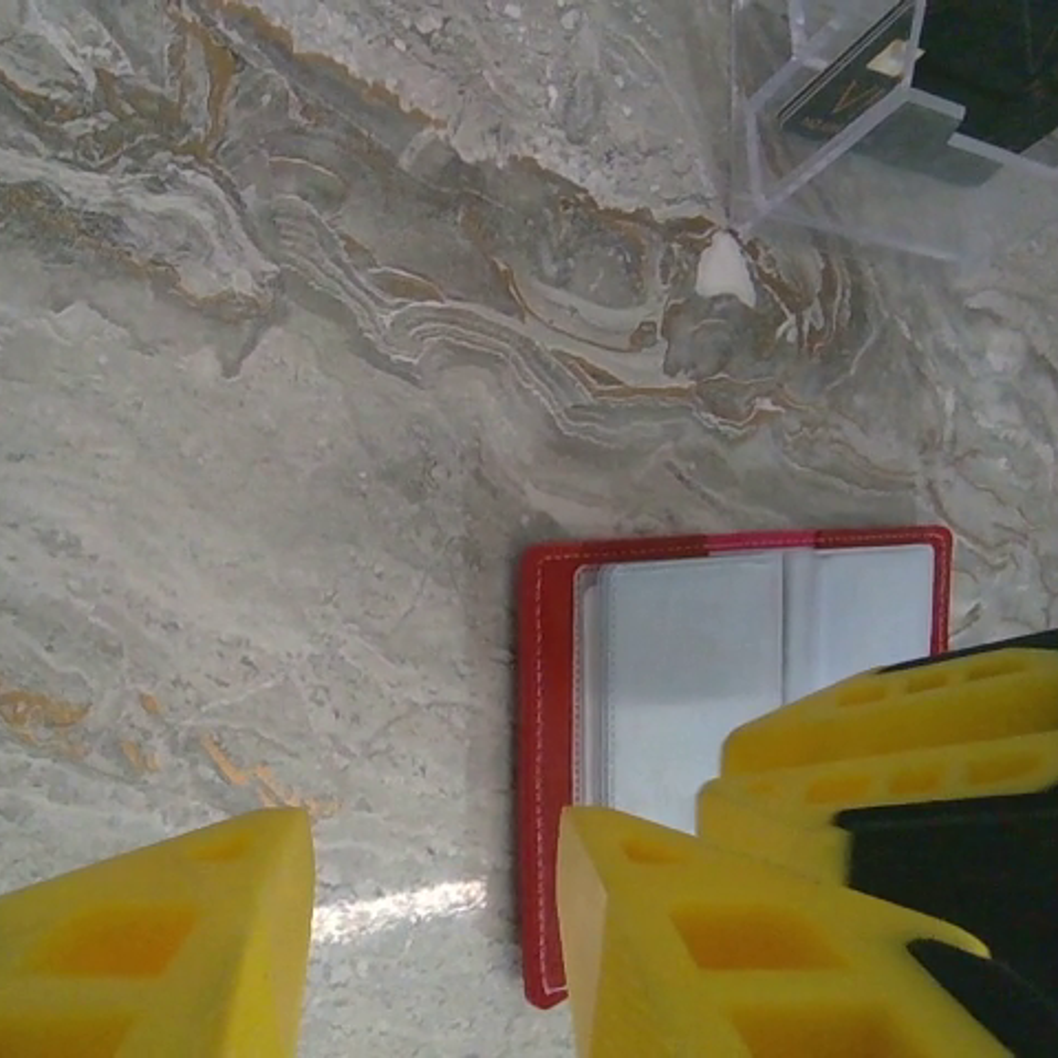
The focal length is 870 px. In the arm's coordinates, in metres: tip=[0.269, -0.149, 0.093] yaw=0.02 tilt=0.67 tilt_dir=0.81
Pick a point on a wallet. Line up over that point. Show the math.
Wallet: pixel (664, 640)
Going straight down, the gripper lands at: (226, 721)
Error right in the picture ~ 0.100 m
Error up in the picture ~ 0.012 m
Picture right, in the arm's axes = (cos(yaw), sin(yaw)) = (cos(0.02), sin(0.02)) = (1.000, 0.020)
Picture up, in the arm's axes = (-sin(yaw), cos(yaw)) = (-0.020, 1.000)
Move = error right * picture right + error up * picture up = 0.100 * (1.000, 0.020) + 0.012 * (-0.020, 1.000) = (0.100, 0.014) m
New position = tip + move = (0.269, -0.149) + (0.100, 0.014) = (0.369, -0.135) m
Distance to move = sqrt(0.100**2 + 0.014**2) = 0.101 m
Lined up already (within 0.02 m)? 0.101 >= 0.02, so no
